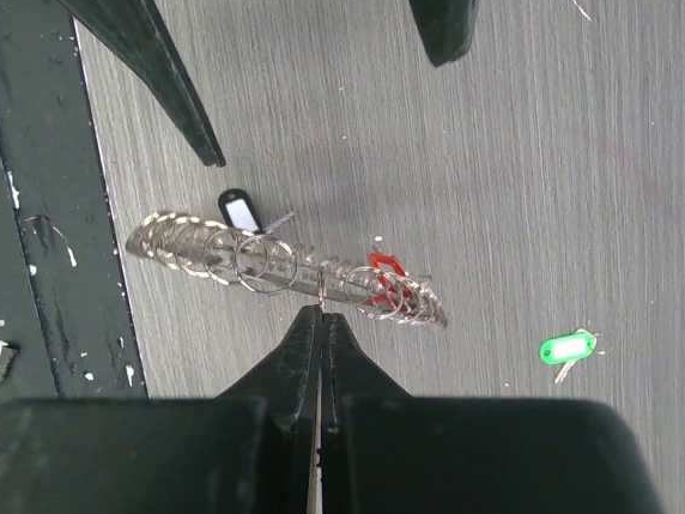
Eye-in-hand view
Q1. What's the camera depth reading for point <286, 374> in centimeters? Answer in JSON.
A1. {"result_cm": 8.9}

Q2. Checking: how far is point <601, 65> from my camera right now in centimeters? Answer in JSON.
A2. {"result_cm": 37.9}

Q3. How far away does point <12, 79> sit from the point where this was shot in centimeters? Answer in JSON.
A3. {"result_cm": 29.8}

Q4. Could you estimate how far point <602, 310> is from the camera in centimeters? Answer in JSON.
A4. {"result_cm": 41.2}

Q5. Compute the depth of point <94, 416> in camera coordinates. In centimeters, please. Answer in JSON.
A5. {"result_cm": 3.3}

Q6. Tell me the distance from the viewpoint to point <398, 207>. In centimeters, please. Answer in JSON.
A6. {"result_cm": 36.2}

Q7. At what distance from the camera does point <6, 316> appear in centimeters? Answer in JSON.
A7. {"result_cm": 31.6}

